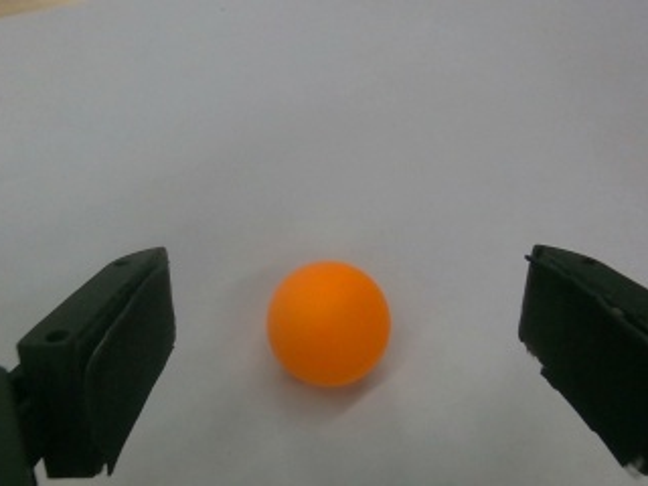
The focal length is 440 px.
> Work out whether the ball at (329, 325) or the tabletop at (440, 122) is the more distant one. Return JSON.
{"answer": "tabletop"}
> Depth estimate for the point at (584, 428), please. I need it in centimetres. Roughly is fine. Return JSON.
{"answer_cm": 16}
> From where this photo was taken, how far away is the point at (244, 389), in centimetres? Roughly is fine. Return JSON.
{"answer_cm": 15}
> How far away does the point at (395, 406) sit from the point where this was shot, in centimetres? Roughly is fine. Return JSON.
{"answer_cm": 15}
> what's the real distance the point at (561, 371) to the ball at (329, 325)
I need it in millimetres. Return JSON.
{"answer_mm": 64}
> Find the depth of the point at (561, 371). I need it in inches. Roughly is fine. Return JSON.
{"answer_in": 3}
